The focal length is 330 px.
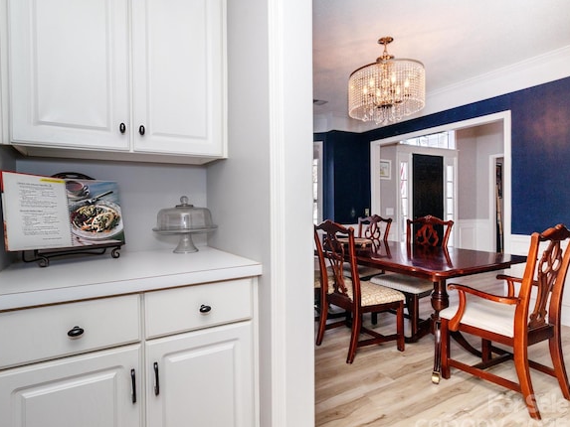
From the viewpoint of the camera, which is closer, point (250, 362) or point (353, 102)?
point (250, 362)

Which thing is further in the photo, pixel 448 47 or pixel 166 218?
pixel 448 47

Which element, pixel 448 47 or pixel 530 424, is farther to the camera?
pixel 448 47

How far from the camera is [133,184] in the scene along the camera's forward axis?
1.67m

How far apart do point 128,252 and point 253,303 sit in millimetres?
770

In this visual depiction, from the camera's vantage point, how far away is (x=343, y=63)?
3.37 metres

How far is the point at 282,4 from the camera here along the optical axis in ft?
3.75

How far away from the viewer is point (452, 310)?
2114mm

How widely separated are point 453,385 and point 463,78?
10.7 feet

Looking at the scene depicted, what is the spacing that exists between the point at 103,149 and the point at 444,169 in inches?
234

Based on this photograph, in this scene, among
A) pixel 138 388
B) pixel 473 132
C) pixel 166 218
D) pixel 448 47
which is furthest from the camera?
pixel 473 132

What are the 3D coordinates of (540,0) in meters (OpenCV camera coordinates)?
(1.79, -1.50, 2.41)

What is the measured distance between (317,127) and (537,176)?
113 inches

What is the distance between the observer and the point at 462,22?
2.65 m

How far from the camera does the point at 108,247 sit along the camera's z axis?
4.95ft

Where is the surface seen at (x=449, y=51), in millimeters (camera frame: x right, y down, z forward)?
(1528, -1519, 3161)

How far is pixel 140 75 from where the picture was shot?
54.1 inches

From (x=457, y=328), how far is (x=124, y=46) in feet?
7.44

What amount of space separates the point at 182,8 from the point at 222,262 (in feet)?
3.70

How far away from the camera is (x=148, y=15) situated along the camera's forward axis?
138 centimetres

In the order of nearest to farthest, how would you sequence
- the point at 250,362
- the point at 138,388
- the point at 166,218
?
1. the point at 138,388
2. the point at 250,362
3. the point at 166,218

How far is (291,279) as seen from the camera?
1189 mm

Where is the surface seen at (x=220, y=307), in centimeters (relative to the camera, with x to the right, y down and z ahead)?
(-24, 35, 122)
